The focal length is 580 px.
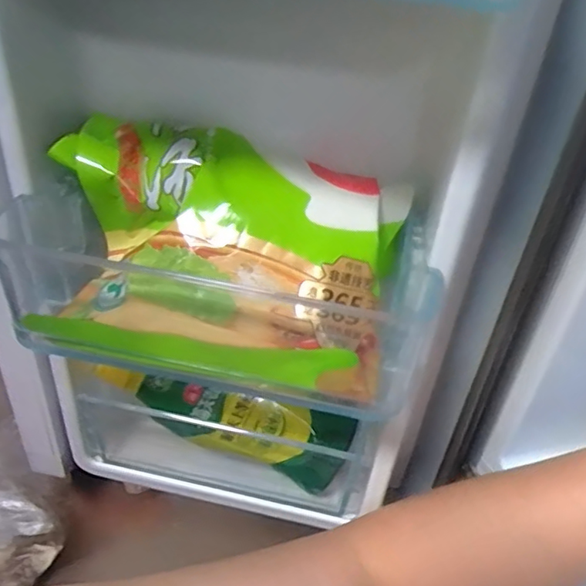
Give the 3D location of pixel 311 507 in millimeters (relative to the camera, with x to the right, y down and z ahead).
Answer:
(12, 138, 370)

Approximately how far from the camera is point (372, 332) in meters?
0.260

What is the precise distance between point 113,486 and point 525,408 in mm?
487

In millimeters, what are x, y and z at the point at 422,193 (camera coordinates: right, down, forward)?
(64, -49, 286)

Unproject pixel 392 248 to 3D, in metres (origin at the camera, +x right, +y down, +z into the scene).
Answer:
(0.050, -0.022, 0.289)

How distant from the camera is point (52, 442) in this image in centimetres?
37.8

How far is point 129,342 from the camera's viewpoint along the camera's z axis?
25.7cm

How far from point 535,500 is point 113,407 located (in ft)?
0.811

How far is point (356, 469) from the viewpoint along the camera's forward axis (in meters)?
0.356

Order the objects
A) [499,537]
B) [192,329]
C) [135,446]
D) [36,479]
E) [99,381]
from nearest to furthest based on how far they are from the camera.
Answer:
[192,329] < [499,537] < [99,381] < [135,446] < [36,479]

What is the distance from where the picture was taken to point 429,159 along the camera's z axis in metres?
0.283

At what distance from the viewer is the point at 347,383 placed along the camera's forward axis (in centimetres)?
24.6

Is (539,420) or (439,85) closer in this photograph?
(439,85)

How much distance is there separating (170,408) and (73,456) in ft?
0.305

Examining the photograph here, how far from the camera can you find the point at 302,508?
0.371 meters

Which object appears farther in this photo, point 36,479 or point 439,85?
point 36,479

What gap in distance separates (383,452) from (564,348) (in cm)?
14.9

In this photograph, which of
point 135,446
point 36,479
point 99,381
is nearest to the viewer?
point 99,381

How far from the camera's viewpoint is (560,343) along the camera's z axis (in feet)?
1.241

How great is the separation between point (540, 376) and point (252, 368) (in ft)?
0.781

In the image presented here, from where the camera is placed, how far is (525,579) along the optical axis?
29.8 centimetres

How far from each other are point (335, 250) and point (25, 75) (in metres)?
0.204

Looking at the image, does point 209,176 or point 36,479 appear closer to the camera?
point 209,176
